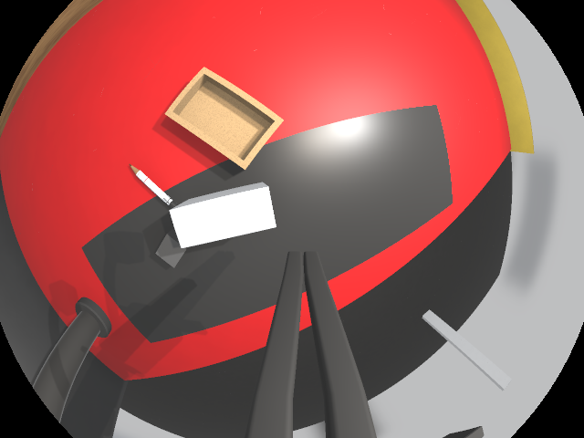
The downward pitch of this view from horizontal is 70 degrees.
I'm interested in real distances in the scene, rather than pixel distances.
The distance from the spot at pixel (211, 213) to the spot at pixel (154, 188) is 10 centimetres.
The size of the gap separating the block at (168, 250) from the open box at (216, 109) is 11 centimetres.
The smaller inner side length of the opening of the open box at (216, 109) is 5 centimetres.
